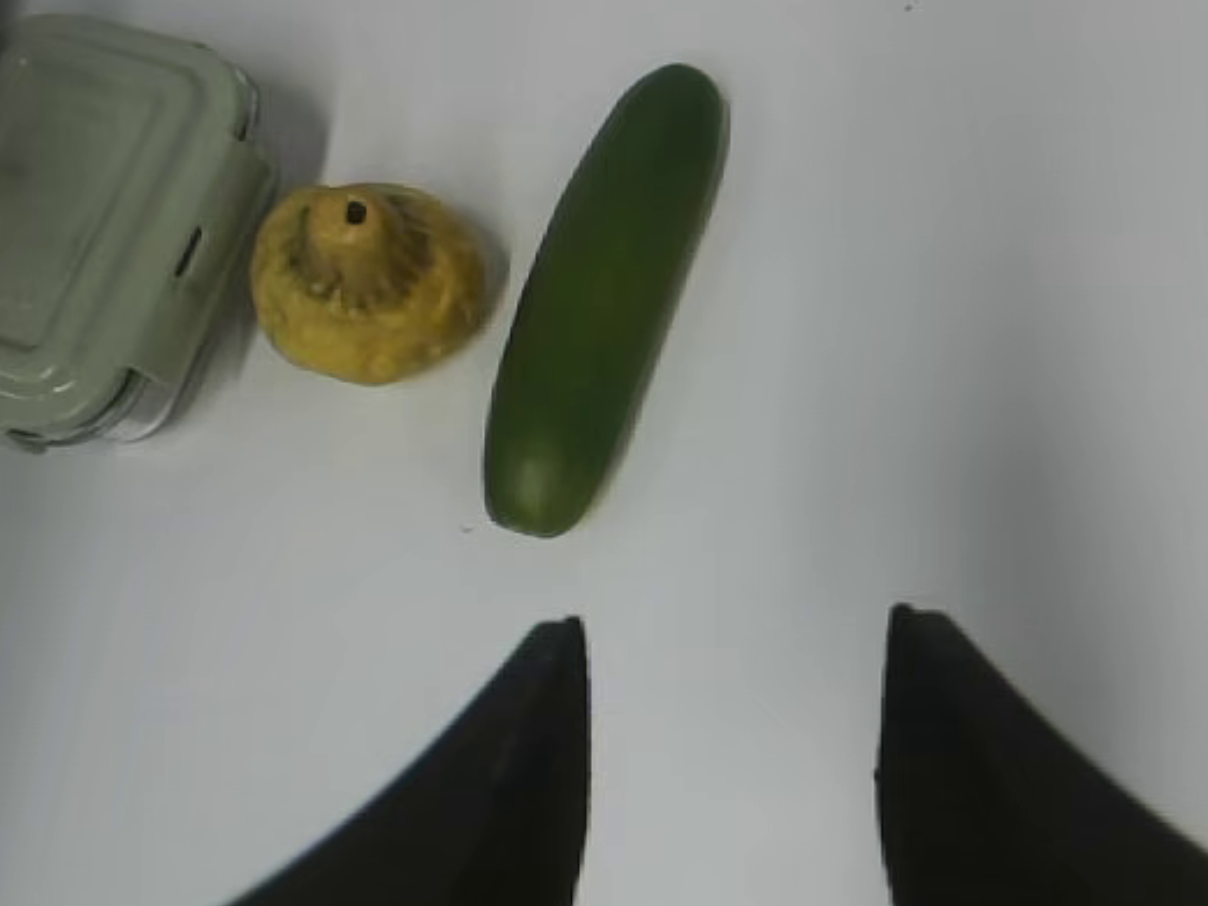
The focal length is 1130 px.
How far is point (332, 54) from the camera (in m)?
0.459
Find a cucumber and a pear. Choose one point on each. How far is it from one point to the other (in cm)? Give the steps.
Cucumber: pixel (601, 290), depth ≈ 37.4 cm
Pear: pixel (372, 286), depth ≈ 35.7 cm
Gap in the image plane ≈ 6.9 cm
Depth gap = 37.4 − 35.7 = 1.7 cm
Distance = √(gap in the image plane² + depth gap²) = √(6.9² + 1.7²) = 7.1 cm
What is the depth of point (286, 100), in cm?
45.5
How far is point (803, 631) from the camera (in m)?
0.375
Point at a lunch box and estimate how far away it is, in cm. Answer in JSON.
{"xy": [100, 214], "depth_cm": 37.8}
